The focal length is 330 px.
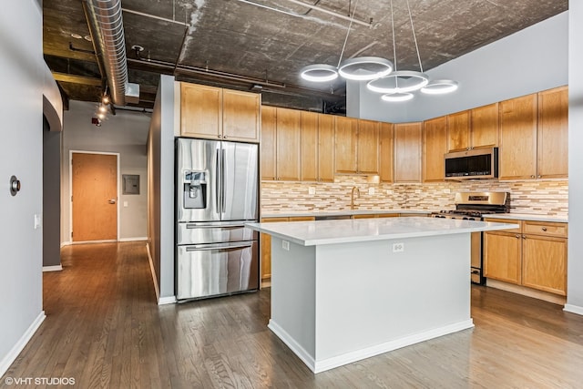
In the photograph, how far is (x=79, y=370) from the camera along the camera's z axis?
2318 millimetres

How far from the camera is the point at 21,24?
2656 millimetres

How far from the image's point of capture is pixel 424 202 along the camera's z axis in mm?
6008

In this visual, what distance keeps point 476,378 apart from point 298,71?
17.0ft

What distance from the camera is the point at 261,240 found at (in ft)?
14.4

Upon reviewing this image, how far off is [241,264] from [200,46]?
10.7 feet

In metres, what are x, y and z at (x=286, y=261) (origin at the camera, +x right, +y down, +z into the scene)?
(-0.04, 0.56, 2.76)

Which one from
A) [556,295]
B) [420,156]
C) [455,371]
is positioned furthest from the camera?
[420,156]

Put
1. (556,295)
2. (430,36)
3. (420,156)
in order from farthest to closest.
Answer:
(420,156) > (430,36) > (556,295)

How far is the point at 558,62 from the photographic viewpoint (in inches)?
163

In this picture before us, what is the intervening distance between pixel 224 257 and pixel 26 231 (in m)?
1.93

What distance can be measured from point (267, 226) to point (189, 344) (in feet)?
3.80

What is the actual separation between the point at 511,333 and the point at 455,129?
3172 millimetres

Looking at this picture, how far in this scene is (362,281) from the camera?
253cm

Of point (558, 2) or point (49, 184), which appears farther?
point (49, 184)

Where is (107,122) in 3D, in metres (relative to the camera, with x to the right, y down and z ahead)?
(-4.46, -1.74, 8.00)

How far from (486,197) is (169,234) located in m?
4.37

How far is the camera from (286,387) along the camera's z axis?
212 centimetres

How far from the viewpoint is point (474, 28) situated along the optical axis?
4367 millimetres

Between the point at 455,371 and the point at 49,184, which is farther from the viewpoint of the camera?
the point at 49,184

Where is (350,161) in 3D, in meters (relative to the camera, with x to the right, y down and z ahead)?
(0.97, -0.54, 5.48)

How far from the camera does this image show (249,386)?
83.8 inches

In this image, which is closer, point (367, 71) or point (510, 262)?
point (367, 71)
